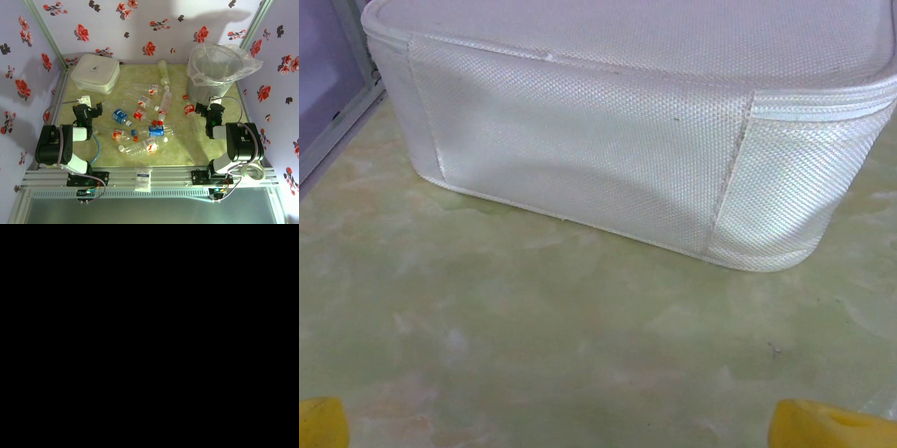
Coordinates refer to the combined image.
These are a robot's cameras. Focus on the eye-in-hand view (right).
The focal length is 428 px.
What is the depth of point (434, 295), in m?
0.209
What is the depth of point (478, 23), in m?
0.199
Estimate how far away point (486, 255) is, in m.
0.224
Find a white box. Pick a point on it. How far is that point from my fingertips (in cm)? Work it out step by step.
Where the fingertips would meet: pixel (556, 393), depth ≈ 9.5 cm
White box: pixel (639, 142), depth ≈ 17.6 cm
Ahead = object depth − fingertip depth = 17.6 − 9.5 = 8.1 cm
Right of the fingertips ≈ 3.5 cm
Down from the fingertips ≈ -7.8 cm
Straight-line distance = √(ahead² + right² + down²) = √(8.1² + 3.5² + (-7.8)²) = 11.8 cm
